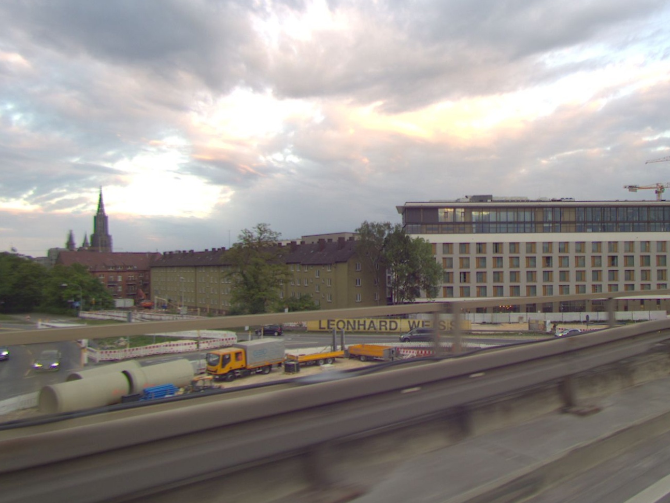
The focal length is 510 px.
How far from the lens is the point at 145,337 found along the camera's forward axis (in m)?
67.2

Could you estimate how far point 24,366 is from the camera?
52.4m

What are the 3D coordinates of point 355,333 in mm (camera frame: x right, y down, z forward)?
(3194, 11423, 74995)

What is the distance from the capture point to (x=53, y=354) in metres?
51.8

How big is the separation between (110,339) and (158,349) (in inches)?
486

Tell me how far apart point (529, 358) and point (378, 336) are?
79.7 feet

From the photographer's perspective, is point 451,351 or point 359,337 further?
point 359,337

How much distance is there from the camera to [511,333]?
72.8 metres

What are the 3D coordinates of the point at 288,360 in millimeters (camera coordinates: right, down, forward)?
(-4332, 10169, 50669)

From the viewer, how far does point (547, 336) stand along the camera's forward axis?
68553 millimetres

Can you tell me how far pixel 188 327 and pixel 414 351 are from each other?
40.3 meters

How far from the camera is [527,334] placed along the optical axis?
7219 centimetres

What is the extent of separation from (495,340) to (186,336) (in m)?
40.9

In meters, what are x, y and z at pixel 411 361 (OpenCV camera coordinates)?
(7.80, 10.63, 51.10)

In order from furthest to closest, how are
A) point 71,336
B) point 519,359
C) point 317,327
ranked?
point 317,327, point 71,336, point 519,359

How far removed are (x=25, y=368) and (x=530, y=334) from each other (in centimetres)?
6091

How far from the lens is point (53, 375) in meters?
48.9

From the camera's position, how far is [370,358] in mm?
52400

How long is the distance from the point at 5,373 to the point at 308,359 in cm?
2710

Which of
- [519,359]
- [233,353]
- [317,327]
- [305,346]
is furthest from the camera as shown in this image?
[317,327]

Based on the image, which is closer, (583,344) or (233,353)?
(233,353)

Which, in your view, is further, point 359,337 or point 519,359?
point 359,337

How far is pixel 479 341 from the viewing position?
2563 inches
